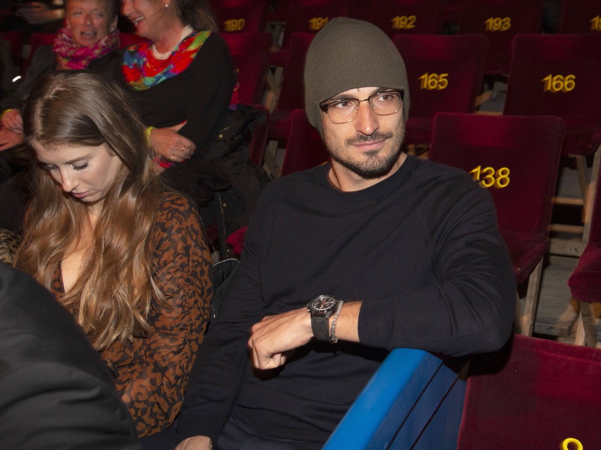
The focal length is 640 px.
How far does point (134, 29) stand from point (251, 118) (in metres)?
2.61

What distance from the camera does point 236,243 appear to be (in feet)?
8.24

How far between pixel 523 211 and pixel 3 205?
211cm

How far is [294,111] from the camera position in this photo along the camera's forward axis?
2.91 m

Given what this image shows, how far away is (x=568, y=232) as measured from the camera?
3265 mm

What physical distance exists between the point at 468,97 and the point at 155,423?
2.47 metres

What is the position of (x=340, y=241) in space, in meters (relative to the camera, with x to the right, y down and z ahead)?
(0.09, 0.04, 1.43)

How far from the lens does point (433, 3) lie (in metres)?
4.18

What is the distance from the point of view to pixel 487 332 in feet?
3.69

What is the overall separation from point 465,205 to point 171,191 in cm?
77

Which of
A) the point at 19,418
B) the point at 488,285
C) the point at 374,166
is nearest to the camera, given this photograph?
the point at 19,418

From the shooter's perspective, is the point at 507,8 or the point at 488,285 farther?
the point at 507,8

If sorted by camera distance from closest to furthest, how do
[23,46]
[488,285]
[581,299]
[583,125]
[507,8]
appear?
1. [488,285]
2. [581,299]
3. [583,125]
4. [507,8]
5. [23,46]

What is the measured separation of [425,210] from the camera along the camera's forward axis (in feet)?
4.57

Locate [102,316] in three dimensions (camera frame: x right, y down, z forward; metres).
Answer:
(-0.47, 0.22, 1.52)

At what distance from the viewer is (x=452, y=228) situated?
1.34 m

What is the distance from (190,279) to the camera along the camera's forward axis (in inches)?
60.1

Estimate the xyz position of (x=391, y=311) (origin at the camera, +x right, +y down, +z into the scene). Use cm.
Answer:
(16, 16, 116)

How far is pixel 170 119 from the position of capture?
2678 mm

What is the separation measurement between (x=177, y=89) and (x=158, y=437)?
1.59 m

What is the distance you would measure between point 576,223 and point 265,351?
104 inches

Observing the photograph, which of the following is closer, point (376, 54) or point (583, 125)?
point (376, 54)

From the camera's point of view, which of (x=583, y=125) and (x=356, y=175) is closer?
(x=356, y=175)
